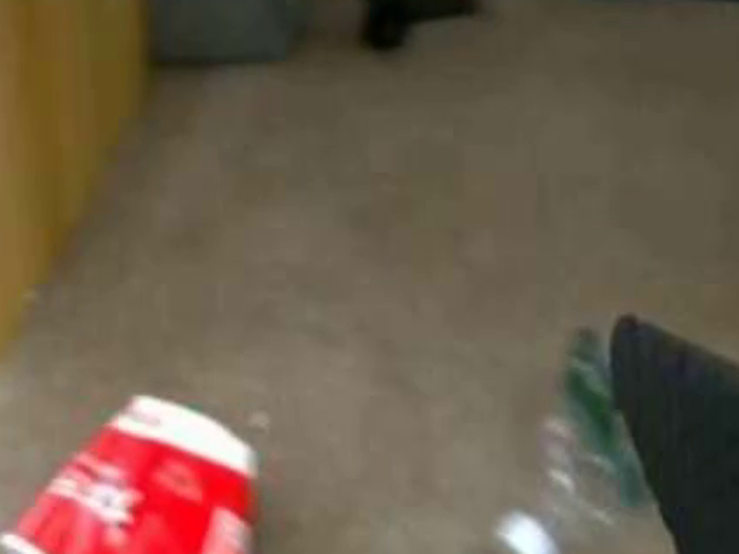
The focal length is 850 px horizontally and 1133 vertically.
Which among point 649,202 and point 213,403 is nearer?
point 213,403

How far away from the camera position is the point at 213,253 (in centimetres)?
72.9

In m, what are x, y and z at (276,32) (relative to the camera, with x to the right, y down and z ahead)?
(-0.106, -0.202, 0.941)

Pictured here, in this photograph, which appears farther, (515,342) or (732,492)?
(515,342)

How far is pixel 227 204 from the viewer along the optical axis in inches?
30.61

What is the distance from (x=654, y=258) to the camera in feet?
2.526

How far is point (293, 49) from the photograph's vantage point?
0.979 metres

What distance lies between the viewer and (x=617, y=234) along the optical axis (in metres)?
0.789

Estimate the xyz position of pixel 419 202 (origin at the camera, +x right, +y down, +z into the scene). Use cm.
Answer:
(4.1, -5.0, 79.8)

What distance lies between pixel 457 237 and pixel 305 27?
351 millimetres

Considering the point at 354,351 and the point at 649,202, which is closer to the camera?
the point at 354,351

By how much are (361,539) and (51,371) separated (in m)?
0.258

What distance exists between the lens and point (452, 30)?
103.3cm

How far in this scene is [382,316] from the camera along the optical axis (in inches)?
27.25

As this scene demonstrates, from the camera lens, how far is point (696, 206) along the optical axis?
825 mm

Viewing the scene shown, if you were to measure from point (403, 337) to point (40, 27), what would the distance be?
342 mm

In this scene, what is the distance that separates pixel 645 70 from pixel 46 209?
2.132 ft

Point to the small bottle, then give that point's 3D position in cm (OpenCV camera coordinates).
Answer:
(586, 439), at (13.2, 7.8, 56.0)
